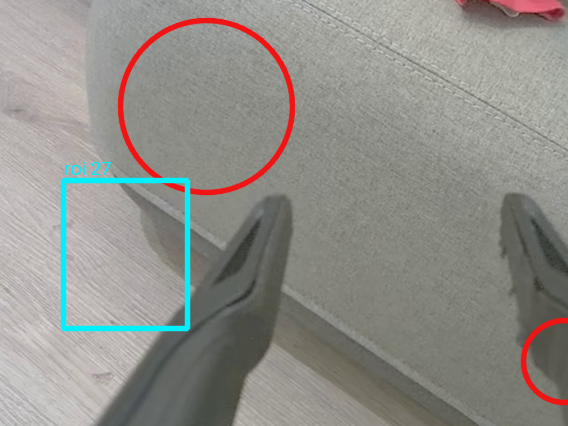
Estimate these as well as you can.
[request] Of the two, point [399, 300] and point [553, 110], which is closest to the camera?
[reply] point [553, 110]
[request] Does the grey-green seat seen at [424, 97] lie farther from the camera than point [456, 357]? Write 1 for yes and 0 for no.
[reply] 0
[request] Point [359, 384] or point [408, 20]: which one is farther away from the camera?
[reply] point [359, 384]
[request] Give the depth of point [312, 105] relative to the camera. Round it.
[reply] 13 inches
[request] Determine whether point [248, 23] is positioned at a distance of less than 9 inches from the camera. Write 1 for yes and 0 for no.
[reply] 0
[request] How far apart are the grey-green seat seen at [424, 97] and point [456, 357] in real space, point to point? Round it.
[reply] 7 inches
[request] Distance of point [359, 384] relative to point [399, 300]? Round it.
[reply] 8 inches
